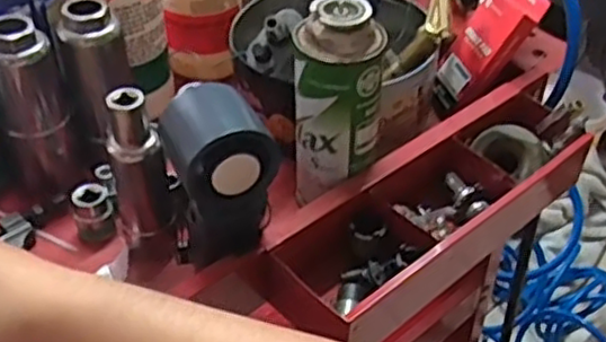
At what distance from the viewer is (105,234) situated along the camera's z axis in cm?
60.5

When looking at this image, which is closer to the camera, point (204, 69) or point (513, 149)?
point (513, 149)

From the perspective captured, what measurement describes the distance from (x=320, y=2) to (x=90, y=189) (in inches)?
9.10

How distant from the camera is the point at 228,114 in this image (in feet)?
1.501

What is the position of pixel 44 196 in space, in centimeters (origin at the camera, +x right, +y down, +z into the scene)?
(-21.7, 2.3, 65.2)

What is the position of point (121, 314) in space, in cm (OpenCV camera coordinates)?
(-9.9, 7.9, 41.4)

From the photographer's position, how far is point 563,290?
1.384 metres

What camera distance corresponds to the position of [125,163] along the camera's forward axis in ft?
1.764

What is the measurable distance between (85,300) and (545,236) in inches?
48.22

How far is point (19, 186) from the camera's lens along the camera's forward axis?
2.104 ft

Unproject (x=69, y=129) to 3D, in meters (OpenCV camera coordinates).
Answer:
(-0.190, -0.034, 0.632)

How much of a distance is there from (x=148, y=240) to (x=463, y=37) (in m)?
0.357

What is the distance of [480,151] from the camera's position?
619mm

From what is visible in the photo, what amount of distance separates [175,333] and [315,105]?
0.217 meters

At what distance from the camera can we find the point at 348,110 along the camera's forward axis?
54.4 centimetres

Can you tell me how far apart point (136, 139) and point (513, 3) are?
1.226ft

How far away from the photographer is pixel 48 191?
65.2 centimetres

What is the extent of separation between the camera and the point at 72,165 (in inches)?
25.35

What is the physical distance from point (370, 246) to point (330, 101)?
115 mm
